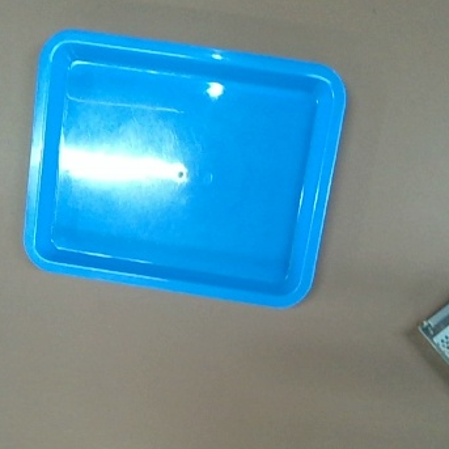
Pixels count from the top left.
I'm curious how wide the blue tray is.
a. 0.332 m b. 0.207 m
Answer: a
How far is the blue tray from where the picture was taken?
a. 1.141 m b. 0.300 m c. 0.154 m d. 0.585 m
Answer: d
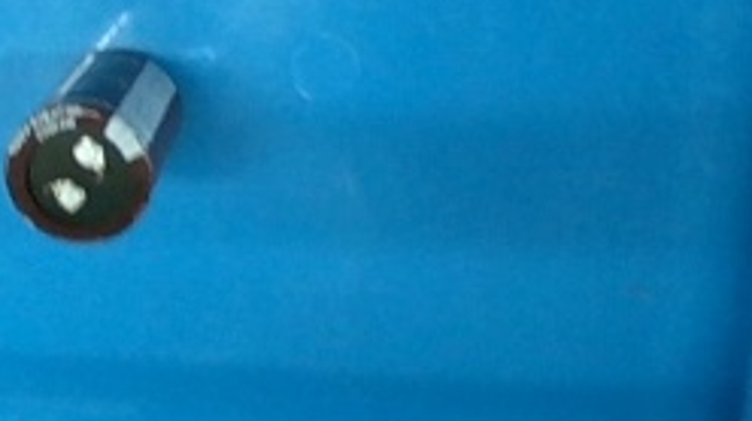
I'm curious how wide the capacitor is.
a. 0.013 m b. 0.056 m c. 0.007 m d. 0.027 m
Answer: d
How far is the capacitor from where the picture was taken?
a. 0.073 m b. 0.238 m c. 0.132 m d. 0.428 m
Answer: b
